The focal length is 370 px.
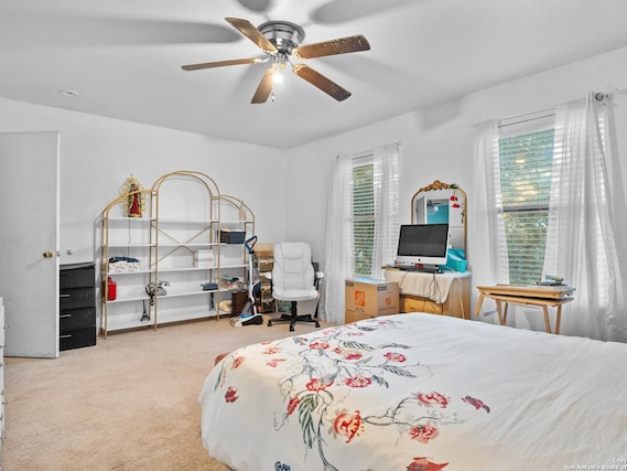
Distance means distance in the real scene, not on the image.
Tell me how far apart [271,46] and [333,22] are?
0.47 m

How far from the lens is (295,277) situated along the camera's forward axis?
5.04 meters

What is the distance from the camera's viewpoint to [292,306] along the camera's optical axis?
480cm

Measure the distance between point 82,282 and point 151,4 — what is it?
2946 millimetres

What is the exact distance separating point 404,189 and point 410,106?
93cm

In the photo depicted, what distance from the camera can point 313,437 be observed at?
116cm

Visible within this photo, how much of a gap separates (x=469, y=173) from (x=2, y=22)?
4.02m

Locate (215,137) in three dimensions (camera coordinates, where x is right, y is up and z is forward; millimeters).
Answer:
(-1440, 1438, 5410)

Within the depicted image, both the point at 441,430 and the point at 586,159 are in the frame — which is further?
the point at 586,159

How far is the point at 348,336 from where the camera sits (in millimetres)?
1952

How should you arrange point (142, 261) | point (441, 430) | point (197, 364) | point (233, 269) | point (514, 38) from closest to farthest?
1. point (441, 430)
2. point (514, 38)
3. point (197, 364)
4. point (142, 261)
5. point (233, 269)

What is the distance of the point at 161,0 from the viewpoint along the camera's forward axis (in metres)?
2.23

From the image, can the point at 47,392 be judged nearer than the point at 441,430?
No

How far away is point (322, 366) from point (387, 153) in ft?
11.5

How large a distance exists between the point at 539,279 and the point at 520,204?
0.69 meters

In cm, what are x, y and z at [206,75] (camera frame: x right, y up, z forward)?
(-96, 143, 330)

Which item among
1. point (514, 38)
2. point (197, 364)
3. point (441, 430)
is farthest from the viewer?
point (197, 364)

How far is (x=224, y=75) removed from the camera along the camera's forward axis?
129 inches

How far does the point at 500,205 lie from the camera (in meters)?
3.55

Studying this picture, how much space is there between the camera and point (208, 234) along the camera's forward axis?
535 centimetres

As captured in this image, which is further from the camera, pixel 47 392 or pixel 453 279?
pixel 453 279

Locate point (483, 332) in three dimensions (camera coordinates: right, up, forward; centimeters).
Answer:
(93, -53, 207)

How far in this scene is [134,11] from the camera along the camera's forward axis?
234 centimetres
